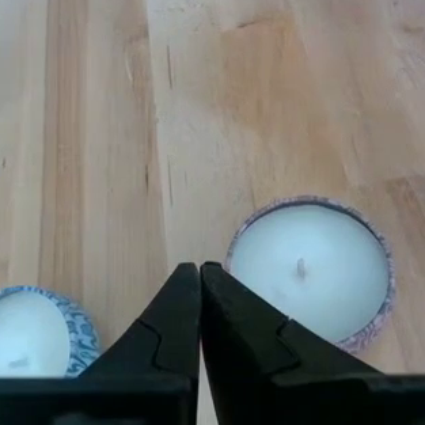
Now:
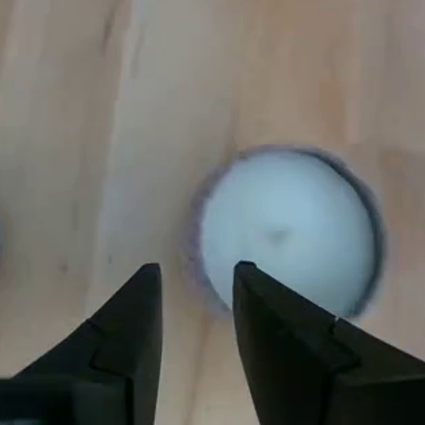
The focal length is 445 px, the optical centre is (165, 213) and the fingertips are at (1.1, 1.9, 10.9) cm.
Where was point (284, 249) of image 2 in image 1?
[308, 284]
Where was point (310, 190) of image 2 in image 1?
[318, 230]
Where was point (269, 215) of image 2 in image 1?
[286, 258]
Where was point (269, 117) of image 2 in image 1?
[278, 192]
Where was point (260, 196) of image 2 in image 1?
[273, 246]
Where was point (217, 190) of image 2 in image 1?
[236, 249]
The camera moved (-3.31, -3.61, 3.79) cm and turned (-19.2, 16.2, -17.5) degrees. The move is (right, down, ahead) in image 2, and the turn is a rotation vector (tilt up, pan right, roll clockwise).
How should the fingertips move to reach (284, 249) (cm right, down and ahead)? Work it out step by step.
Same point in image 1: (308, 284)
Lens distortion: small
Without the rotation = (308, 284) rotated by (19.2, -16.2, 17.5) degrees = (174, 154)
Parallax in x = 174 − 284 = -110 px
Pixels from centre = 174 − 165 = 9 px
Depth = (focal length × move right − pixels from centre × move ahead) ÷ parallax = (445 × (-3.31) − 9 × 3.79) ÷ (-110) = (-1472.95 − 34.11) ÷ (-110) = -1507.06 ÷ (-110) = 13.7 cm
Right of the camera = (x − centre x) × depth ÷ focal length = (284 − 165) × 13.7 ÷ 445 = 3.7 cm
Down from the camera = (y − centre y) × depth ÷ focal length = (249 − 213) × 13.7 ÷ 445 = 1.1 cm
Offset = (right, down, depth) − fingertips = (3.7, 1.1, 13.7) − (1.1, 1.9, 10.9) = (2.6, -0.8, 2.8) cm
Would closing now pinch that exact spot? no
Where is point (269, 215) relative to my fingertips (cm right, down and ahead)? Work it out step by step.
Same point in image 1: (286, 258)
Lens distortion: small
Without the rotation = (286, 258) rotated by (19.2, -16.2, 17.5) degrees = (163, 124)
Parallax in x = 163 − 269 = -106 px
Pixels from centre = 163 − 165 = -2 px
Depth = (focal length × move right − pixels from centre × move ahead) ÷ parallax = (445 × (-3.31) − (-2) × 3.79) ÷ (-106) = (-1472.95 − (-7.58)) ÷ (-106) = -1465.37 ÷ (-106) = 13.8 cm
Right of the camera = (x − centre x) × depth ÷ focal length = (269 − 165) × 13.8 ÷ 445 = 3.2 cm
Down from the camera = (y − centre y) × depth ÷ focal length = (215 − 213) × 13.8 ÷ 445 = 0.1 cm
Offset = (right, down, depth) − fingertips = (3.2, 0.1, 13.8) − (1.1, 1.9, 10.9) = (2.1, -1.8, 2.9) cm
Would closing now pinch that exact spot? no
